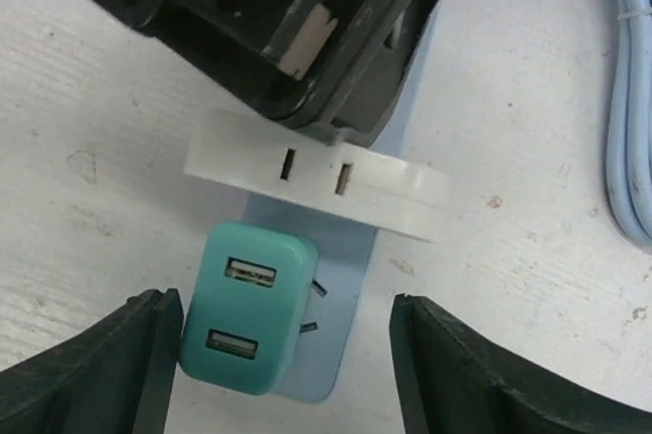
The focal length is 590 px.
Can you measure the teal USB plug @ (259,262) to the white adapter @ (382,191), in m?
Approx. 0.034 metres.
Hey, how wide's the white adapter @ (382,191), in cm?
Approx. 1.5 centimetres.
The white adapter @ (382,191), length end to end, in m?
Approx. 0.063 metres.
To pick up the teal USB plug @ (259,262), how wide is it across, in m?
Approx. 0.027 metres.
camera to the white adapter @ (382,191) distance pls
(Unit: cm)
Approx. 13.7 centimetres.
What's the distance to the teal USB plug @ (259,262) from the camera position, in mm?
Approx. 144 millimetres.
